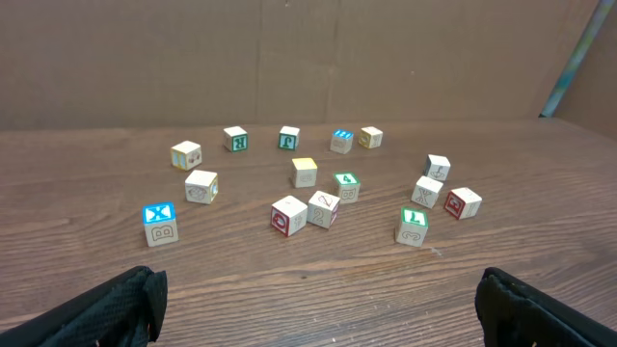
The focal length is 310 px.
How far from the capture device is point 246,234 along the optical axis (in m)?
0.35

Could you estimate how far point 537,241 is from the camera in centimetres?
39.9

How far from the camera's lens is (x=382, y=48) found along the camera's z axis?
0.64 m

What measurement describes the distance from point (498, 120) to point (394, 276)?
0.71 m

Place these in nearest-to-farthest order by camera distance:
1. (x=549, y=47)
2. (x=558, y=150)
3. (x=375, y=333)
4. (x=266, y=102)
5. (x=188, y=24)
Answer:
(x=375, y=333), (x=188, y=24), (x=266, y=102), (x=558, y=150), (x=549, y=47)

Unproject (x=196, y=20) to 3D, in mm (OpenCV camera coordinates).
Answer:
(-187, -254, 514)

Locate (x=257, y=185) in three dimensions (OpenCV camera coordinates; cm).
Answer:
(-7.2, 1.6, 43.9)

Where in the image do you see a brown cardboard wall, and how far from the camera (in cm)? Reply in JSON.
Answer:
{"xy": [288, 58], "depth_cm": 59.1}

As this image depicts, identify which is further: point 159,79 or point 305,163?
point 159,79

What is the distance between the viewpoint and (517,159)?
0.62 m

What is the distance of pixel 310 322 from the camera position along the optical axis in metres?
0.27

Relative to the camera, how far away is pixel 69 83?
50.8cm

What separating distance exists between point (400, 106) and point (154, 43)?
0.51 m

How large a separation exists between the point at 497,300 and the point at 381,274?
25.9 cm

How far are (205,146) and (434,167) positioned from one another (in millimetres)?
376

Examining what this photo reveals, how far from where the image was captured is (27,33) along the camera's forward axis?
18.20 inches

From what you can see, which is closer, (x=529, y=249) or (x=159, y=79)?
(x=529, y=249)

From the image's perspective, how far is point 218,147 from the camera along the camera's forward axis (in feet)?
1.72
